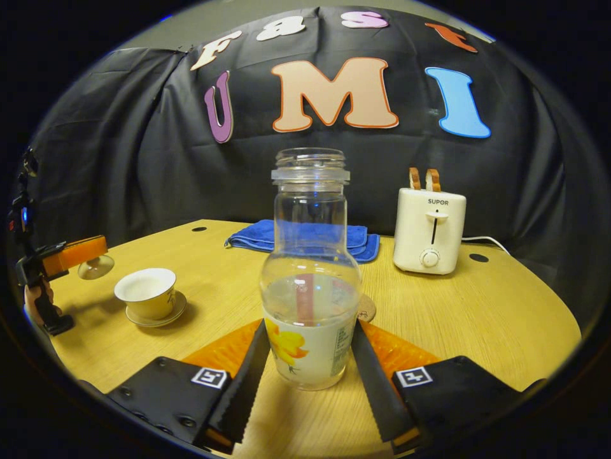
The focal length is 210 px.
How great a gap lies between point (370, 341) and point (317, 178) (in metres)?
0.11

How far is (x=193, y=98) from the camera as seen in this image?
0.59 metres

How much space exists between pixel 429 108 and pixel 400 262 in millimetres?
476

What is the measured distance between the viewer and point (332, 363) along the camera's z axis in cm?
10.2

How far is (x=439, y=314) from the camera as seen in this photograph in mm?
197

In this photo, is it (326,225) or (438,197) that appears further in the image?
(438,197)

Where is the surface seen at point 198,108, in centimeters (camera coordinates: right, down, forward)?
(-43.6, -55.8, 59.3)

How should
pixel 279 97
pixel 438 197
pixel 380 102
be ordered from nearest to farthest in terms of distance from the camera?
pixel 438 197 < pixel 380 102 < pixel 279 97

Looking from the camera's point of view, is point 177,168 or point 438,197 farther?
point 177,168

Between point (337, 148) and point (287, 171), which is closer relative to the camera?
point (287, 171)

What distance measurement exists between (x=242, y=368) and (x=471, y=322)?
26.4 cm

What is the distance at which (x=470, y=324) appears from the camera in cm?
16.1

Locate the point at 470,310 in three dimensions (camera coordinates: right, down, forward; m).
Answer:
(0.224, 0.125, 0.186)

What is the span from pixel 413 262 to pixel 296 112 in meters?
0.54

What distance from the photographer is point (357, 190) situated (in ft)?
1.76

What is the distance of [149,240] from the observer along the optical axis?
1.771 feet

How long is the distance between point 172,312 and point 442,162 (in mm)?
654

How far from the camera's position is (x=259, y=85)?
1.673ft

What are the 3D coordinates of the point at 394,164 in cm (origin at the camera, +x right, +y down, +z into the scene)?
(23.4, -19.6, 47.5)

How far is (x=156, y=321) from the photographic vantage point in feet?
0.54

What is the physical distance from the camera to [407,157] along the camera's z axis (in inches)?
17.96

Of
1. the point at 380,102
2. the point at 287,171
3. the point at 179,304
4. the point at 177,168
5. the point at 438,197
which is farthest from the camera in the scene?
the point at 177,168
